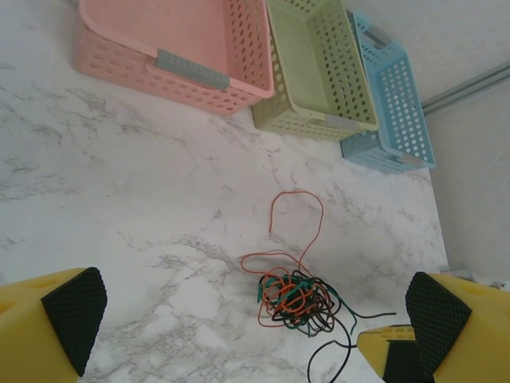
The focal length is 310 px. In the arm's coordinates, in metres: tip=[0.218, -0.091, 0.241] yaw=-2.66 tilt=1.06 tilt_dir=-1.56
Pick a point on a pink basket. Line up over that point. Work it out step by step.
Pink basket: pixel (199, 53)
Where the gripper would land: (87, 302)
Gap right in the image: about 0.074 m
Gap up in the image: about 0.320 m
Image right, in the arm's axes = (cos(yaw), sin(yaw)) = (cos(-2.66), sin(-2.66)) = (-0.886, -0.463)
Image up, in the arm's axes = (-sin(yaw), cos(yaw)) = (0.463, -0.886)
Move = gap right * image right + gap up * image up = 0.074 * (-0.886, -0.463) + 0.320 * (0.463, -0.886) = (0.083, -0.318) m
New position = tip + move = (0.218, -0.091) + (0.083, -0.318) = (0.301, -0.409) m
Length of the move = sqrt(0.083^2 + (-0.318)^2) = 0.329 m
Lined up to begin with (within 0.02 m)? 0.329 >= 0.02, so no
